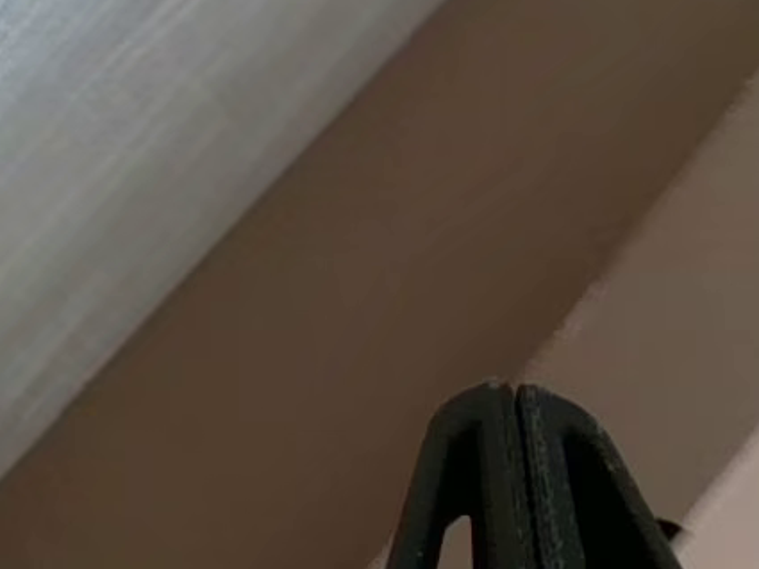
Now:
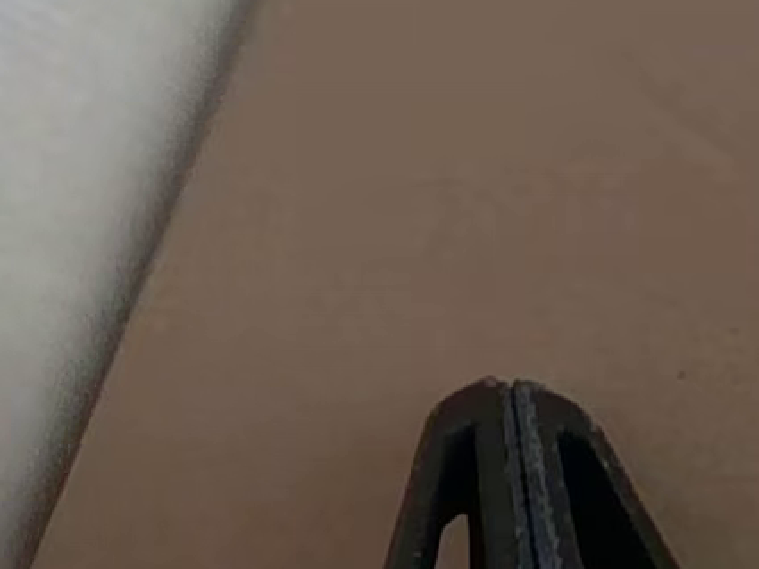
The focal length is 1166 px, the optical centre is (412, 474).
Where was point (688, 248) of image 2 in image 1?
hidden
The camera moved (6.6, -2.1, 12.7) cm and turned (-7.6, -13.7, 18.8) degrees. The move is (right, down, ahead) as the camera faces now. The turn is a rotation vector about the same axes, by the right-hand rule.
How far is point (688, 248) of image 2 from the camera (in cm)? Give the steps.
Match in image 1: hidden, so can't triangulate
Depth by eye ≈ 12.5 cm
